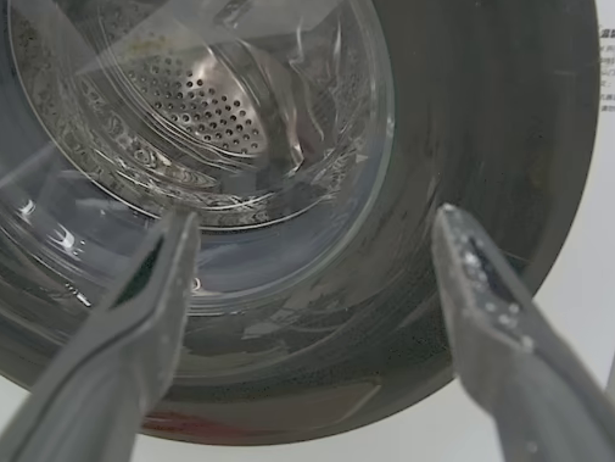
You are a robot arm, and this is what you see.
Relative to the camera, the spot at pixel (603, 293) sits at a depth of 0.39 metres.
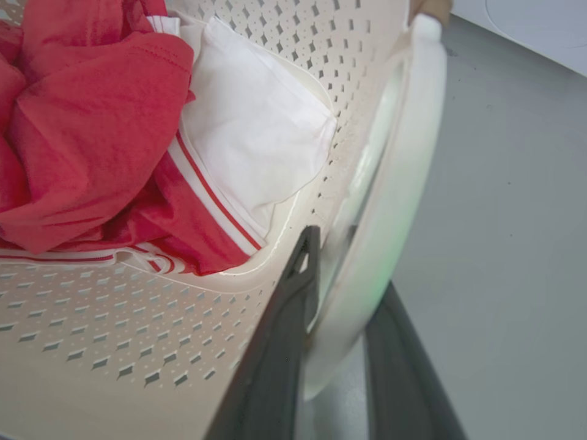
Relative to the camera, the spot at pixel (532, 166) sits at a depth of 0.31 metres.
